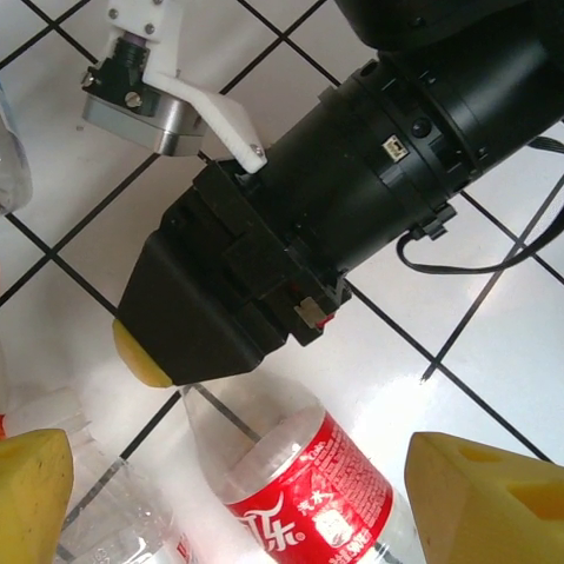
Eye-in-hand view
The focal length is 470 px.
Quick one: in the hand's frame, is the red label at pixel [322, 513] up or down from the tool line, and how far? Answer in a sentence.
In the gripper's frame, the red label at pixel [322, 513] sits relative to its pointing line, up or down, at 8.8 cm down.
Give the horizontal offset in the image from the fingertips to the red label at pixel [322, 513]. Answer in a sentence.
The left-right offset of the red label at pixel [322, 513] with respect to the end effector is 3.3 cm to the right.
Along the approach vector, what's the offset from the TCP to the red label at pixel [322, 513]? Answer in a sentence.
The gripper's remaining advance to be level with the red label at pixel [322, 513] is 5.3 cm.
